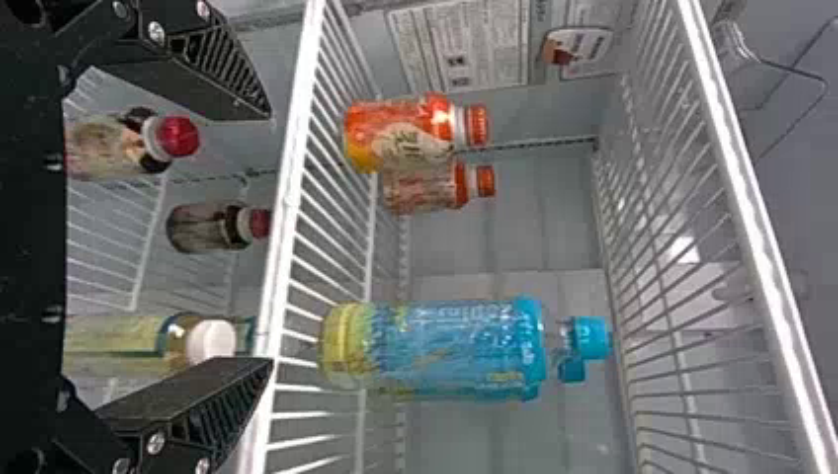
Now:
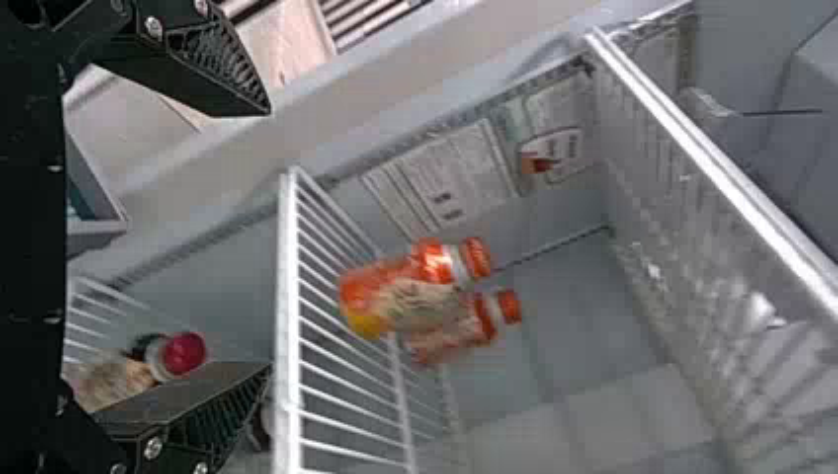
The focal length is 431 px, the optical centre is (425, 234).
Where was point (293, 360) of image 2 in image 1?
[297, 166]
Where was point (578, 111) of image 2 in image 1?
[617, 12]
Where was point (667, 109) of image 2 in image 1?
[700, 35]
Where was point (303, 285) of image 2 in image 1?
[315, 103]
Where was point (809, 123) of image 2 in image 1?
[809, 95]
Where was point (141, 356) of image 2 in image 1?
[137, 127]
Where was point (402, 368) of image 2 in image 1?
[376, 209]
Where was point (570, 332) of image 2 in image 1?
[527, 222]
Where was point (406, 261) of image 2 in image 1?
[413, 108]
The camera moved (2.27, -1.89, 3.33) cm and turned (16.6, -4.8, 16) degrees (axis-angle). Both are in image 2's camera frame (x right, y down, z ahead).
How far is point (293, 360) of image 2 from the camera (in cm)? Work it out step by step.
Same point in image 1: (297, 166)
Lens distortion: small
Without the rotation = (297, 166) rotated by (-16.6, 4.8, -16) degrees = (338, 323)
Parallax in x = 338 - 293 = 45 px
Pixels from centre = 338 - 425 = -87 px
Depth = (focal length · move right - pixels from centre · move ahead) / parallax = (431 · 2.27 - (-87) · 3.33) / 45 = (978.37 - (-289.71)) / 45 = 1268.08 / 45 = 28.2 cm
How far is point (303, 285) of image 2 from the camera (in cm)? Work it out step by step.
Same point in image 1: (315, 103)
Lens distortion: small
Without the rotation = (315, 103) rotated by (-16.6, 4.8, -16) degrees = (342, 260)
Parallax in x = 342 - 303 = 39 px
Pixels from centre = 342 - 425 = -83 px
Depth = (focal length · move right - pixels from centre · move ahead) / parallax = (431 · 2.27 - (-83) · 3.33) / 39 = (978.37 - (-276.39)) / 39 = 1254.76 / 39 = 32.2 cm
